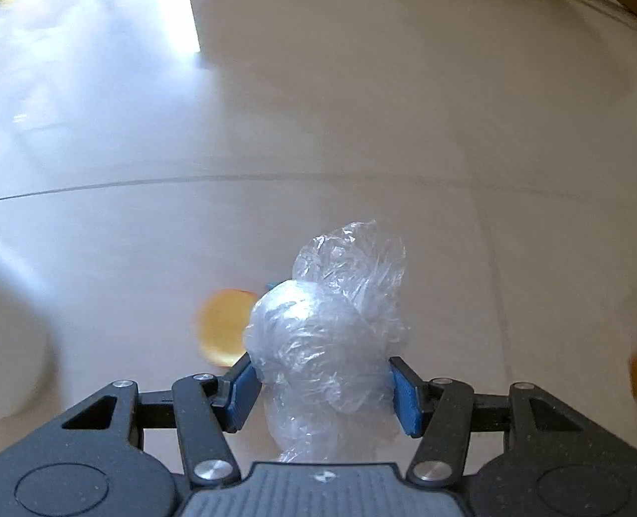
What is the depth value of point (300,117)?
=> about 54.6 centimeters
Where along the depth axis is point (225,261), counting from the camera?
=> about 44.1 centimeters
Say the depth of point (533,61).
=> about 67.0 centimeters
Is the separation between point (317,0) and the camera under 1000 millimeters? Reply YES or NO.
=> YES
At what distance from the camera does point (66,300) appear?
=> about 41.3 centimeters
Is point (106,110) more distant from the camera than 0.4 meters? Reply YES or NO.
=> YES
